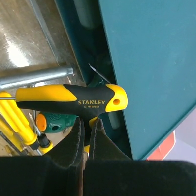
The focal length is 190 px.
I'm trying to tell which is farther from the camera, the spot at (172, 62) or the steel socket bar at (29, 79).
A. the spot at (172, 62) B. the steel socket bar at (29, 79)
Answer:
A.
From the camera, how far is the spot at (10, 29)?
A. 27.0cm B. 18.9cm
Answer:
A.
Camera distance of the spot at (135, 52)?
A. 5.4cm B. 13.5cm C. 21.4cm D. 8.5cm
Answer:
C.
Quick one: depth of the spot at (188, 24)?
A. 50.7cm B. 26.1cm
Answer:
B.
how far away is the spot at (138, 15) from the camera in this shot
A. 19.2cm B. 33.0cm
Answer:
A.
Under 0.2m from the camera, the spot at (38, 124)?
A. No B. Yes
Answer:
A.
